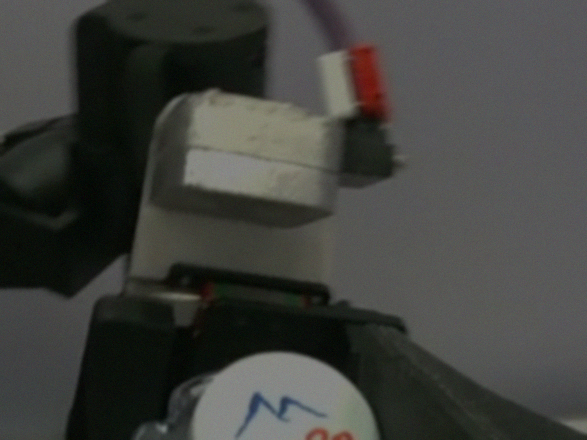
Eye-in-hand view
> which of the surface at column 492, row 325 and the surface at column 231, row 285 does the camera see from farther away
surface at column 492, row 325
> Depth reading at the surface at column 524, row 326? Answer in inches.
34.0
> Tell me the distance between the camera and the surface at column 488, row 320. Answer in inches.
33.7
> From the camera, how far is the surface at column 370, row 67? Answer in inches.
8.4
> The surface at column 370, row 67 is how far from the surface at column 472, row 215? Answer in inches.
23.7
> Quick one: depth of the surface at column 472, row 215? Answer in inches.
31.4
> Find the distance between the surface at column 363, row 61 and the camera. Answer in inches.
8.4
